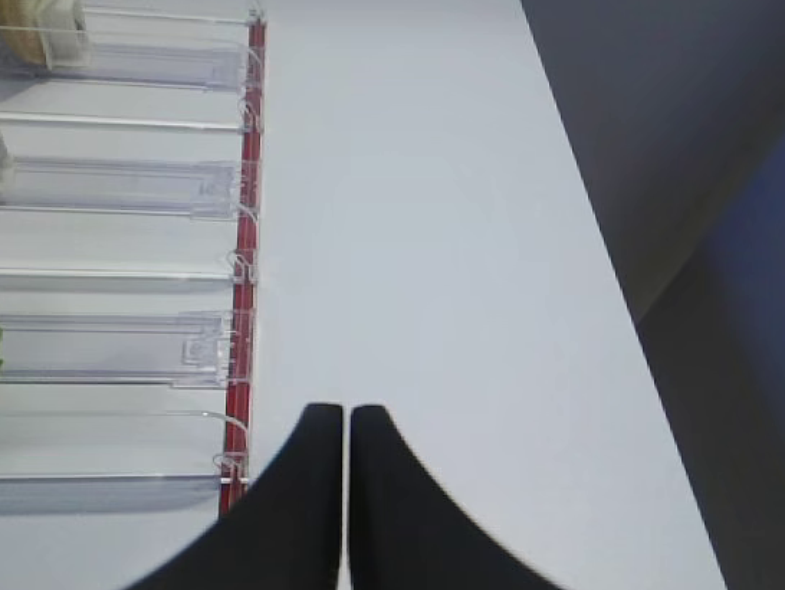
Question: left or right of the gripper, the red strip?
Answer: Left.

Question: Advance the TCP 15 centimetres along its approach direction: would it remain short of the red strip?
Answer: Yes.

